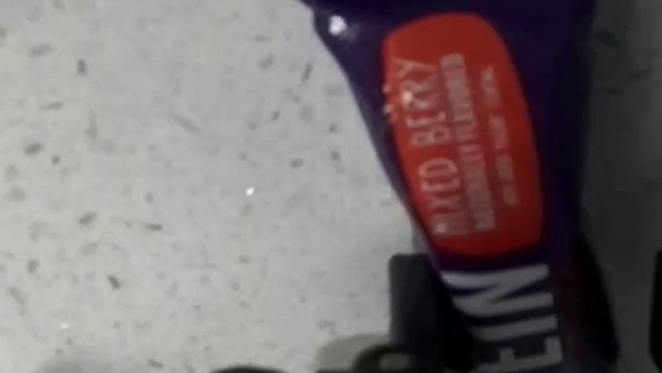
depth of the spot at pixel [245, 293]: 7 inches
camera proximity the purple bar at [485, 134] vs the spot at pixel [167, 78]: The purple bar at [485, 134]
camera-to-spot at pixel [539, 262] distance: 6 inches
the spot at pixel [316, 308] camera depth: 7 inches
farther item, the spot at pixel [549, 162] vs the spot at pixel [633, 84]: The spot at pixel [633, 84]
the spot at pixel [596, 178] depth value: 6 inches
